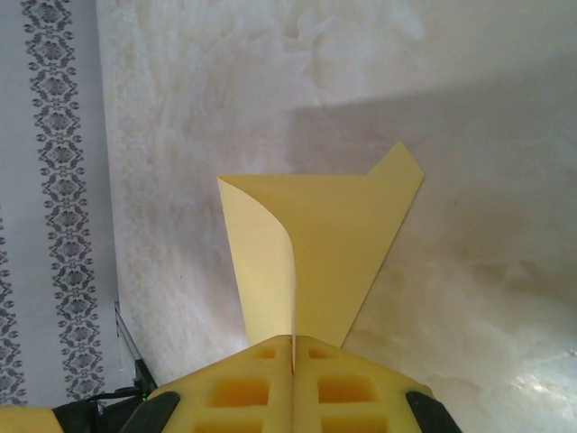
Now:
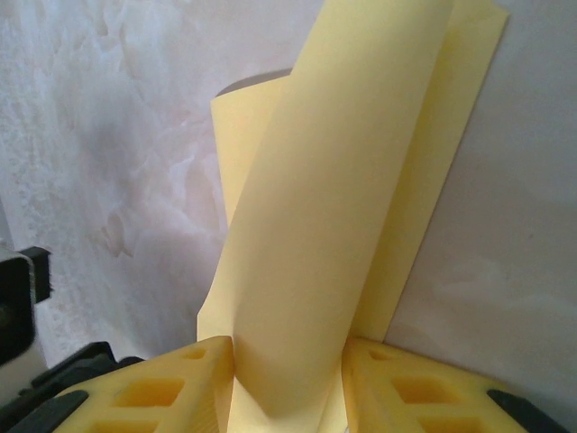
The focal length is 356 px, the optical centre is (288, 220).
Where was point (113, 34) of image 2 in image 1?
[304, 40]
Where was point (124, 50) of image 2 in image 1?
[315, 58]
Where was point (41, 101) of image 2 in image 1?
[188, 73]
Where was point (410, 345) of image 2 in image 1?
moved
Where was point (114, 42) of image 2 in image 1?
[304, 48]
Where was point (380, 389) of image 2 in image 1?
on the gripper
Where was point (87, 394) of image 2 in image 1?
on the gripper
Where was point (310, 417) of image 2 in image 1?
out of view
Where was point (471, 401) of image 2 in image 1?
on the gripper
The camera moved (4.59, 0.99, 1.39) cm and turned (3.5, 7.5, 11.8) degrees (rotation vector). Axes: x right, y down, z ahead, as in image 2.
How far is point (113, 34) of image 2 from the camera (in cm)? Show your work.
In image 1: (304, 40)
Lens distortion: small
Corrected for the turn = (304, 40) rotated by (-3.5, -7.5, -11.8) degrees = (224, 70)
Parallax in x = 224 - 113 = 111 px
Pixels from centre = 224 - 288 = -64 px
Depth = (focal length · move right - pixels from centre · move ahead) / parallax = (356 · 4.59 - (-64) · 1.39) / 111 = (1634.04 - (-88.96)) / 111 = 1723 / 111 = 15.5 cm
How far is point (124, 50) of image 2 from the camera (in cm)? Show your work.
In image 1: (315, 58)
Lens distortion: small
Corrected for the turn = (315, 58) rotated by (-3.5, -7.5, -11.8) degrees = (238, 85)
Parallax in x = 238 - 124 = 114 px
Pixels from centre = 238 - 288 = -50 px
Depth = (focal length · move right - pixels from centre · move ahead) / parallax = (356 · 4.59 - (-50) · 1.39) / 114 = (1634.04 - (-69.5)) / 114 = 1703.54 / 114 = 14.9 cm
